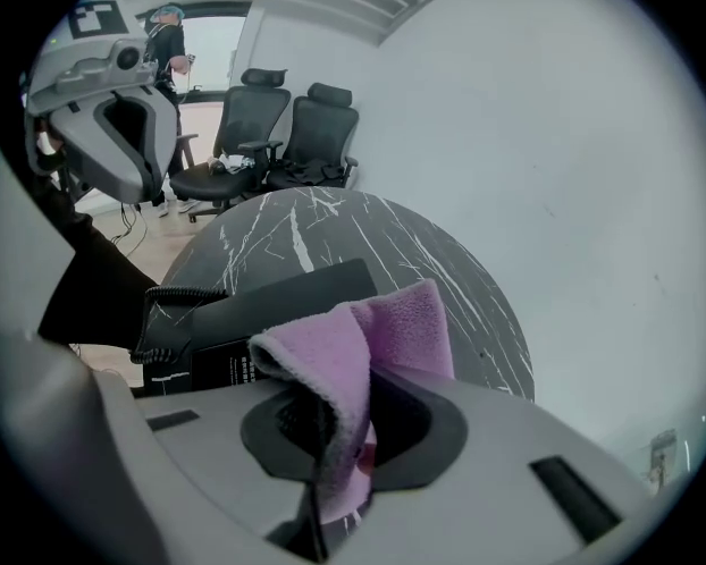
The point at x=271, y=275 appears at a camera distance of 23 cm.
Seen from the camera, the point at x=219, y=238 lies at a depth of 24 cm.
In this photo, of the point at x=503, y=360 and the point at x=206, y=277, the one closer to the camera is the point at x=206, y=277.
The direct distance between the point at x=334, y=238 and the point at x=219, y=238 works out to 20 cm.
Looking through the camera, the point at x=334, y=238 is about 32 cm away.
